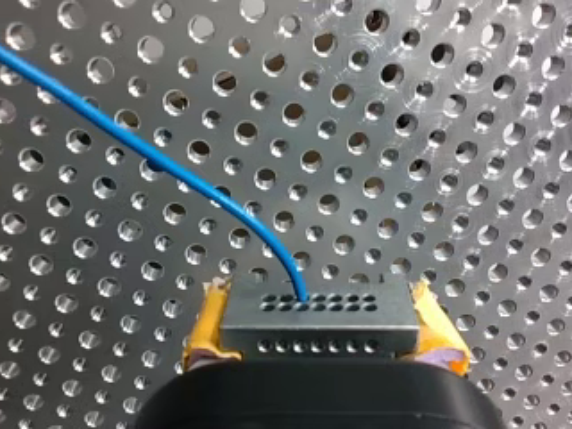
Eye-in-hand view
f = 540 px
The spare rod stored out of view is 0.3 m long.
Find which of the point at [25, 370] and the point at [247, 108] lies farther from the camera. The point at [25, 370].
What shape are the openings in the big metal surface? The openings in the metal surface are round.
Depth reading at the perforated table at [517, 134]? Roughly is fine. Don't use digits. Twenty-two centimetres.
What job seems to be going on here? Handling a blue cable
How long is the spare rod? 0.3 m
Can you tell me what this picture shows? A blue cable runs to a grey block with rows of holes, held between orange-yellow padded fingers above a metal surface full of holes.
